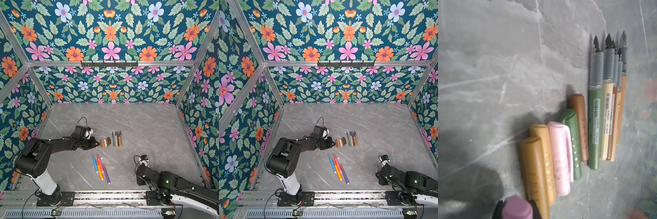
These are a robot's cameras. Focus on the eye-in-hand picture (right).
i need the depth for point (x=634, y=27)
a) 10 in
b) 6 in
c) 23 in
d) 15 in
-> a
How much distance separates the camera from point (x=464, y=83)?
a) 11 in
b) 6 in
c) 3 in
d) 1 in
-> c
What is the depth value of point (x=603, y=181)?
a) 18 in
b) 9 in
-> b
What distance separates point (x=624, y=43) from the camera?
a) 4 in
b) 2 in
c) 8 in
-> c
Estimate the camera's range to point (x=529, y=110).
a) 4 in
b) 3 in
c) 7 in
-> a
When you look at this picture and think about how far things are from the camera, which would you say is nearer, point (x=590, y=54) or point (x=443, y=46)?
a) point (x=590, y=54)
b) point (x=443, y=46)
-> b
